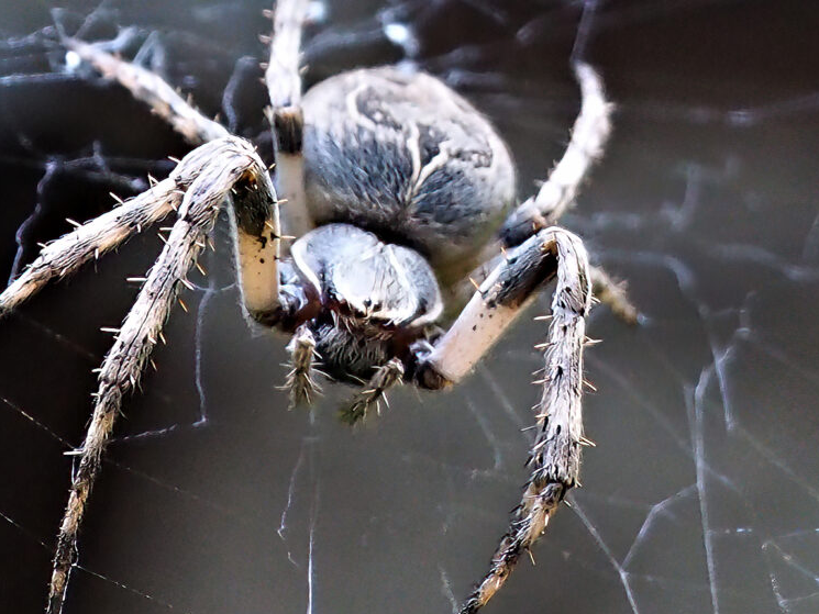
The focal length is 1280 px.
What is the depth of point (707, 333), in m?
0.084
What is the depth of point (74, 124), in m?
0.070
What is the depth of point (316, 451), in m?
0.064
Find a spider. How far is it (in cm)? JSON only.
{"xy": [347, 258], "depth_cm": 6.1}
